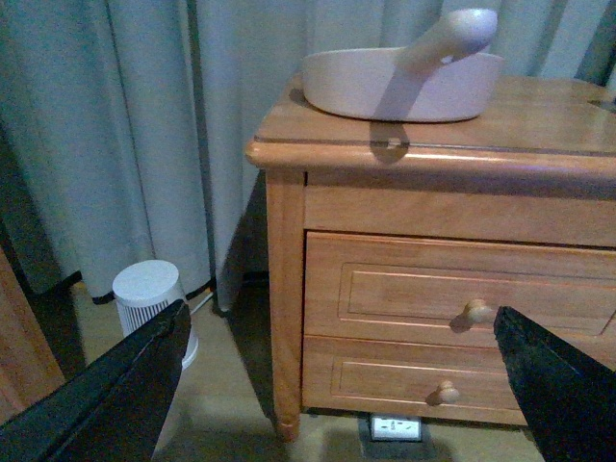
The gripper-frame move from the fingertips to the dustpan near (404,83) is 78 mm right, 17 mm up and 287 mm forward.
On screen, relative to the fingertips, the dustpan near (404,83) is higher.
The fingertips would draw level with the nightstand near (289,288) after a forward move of 244 mm.
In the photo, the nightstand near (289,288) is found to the left of the gripper.
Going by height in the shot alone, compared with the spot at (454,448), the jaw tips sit higher.
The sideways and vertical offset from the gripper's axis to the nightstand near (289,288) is 28 mm left and 179 mm down.
